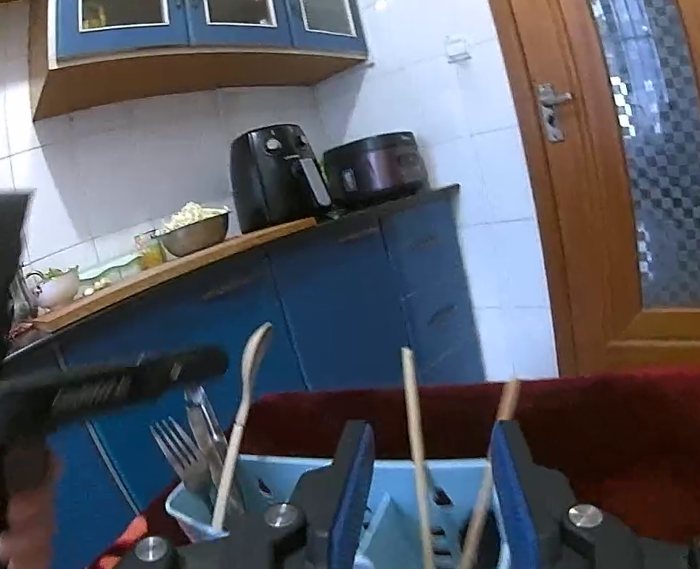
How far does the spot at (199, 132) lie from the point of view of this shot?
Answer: 133.1cm
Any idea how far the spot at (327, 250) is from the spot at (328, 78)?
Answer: 93.2cm
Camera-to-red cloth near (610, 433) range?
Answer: 31.9cm
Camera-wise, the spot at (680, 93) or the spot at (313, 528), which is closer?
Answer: the spot at (313, 528)
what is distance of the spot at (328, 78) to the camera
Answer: 161.7cm
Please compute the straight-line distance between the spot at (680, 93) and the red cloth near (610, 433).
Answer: 109.2cm
